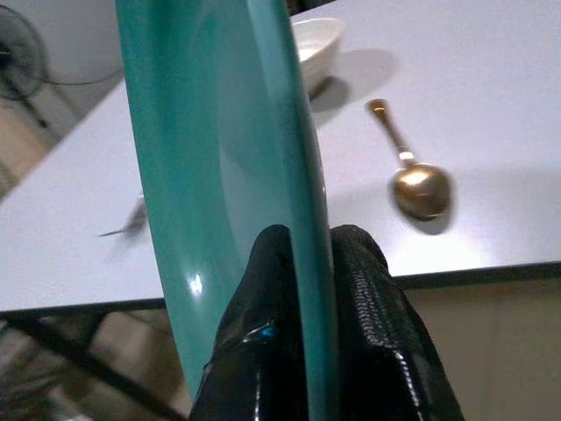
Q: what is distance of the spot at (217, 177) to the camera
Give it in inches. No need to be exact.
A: About 6 inches.
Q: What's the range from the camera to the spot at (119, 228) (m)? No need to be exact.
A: It's roughly 0.36 metres from the lens.
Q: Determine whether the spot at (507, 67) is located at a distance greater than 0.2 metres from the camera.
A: Yep
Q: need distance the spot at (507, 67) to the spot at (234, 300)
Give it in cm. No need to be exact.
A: Around 35 centimetres, point to point.
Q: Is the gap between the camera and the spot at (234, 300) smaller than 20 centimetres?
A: Yep
